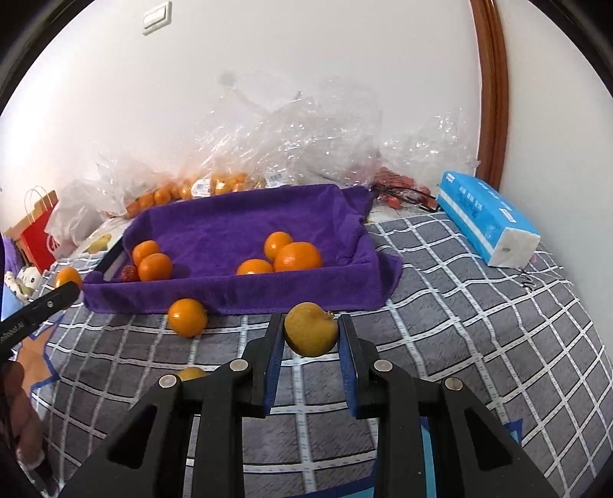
**Would a gripper nudging the blue tissue pack straight to the image's vertical midline push it right or left?
Options: right | left**
left

**Would the blue tissue pack need a longer hook than the yellowish fruit @ 311,329 to pull it in to the camera?
Options: yes | no**
yes

**After mirroring the image left-to-right, which would appear higher, the blue tissue pack or the yellowish fruit @ 311,329?
Options: the yellowish fruit | the blue tissue pack**
the blue tissue pack

**Between the blue tissue pack and the mandarin @ 294,256, which has the smaller pixel column number, counting from the image's left edge: the mandarin @ 294,256 or the blue tissue pack?
Options: the blue tissue pack | the mandarin**
the mandarin

**Assuming they are the same real size, which would fill less of this camera's frame, the yellowish fruit @ 311,329 or the blue tissue pack?
Options: the blue tissue pack | the yellowish fruit**
the blue tissue pack

